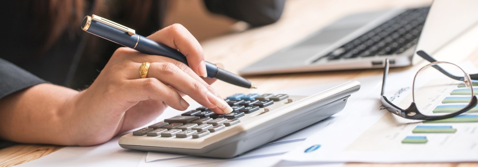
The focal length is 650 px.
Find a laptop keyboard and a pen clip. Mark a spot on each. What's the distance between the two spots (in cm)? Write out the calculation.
Laptop keyboard: pixel (384, 37), depth ≈ 74.4 cm
Pen clip: pixel (114, 24), depth ≈ 51.8 cm
Gap across the image ≈ 26.8 cm
Depth gap = 74.4 - 51.8 = 22.6 cm
Total distance = sqrt(gap across the image^2 + depth gap^2) = sqrt(26.8^2 + 22.6^2) = 35.1 cm
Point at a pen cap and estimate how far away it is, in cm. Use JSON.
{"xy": [109, 32], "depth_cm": 51.4}
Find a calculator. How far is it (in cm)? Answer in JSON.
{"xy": [239, 122], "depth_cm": 48.0}
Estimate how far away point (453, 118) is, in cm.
46.1
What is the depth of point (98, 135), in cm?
54.5
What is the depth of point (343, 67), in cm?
68.4
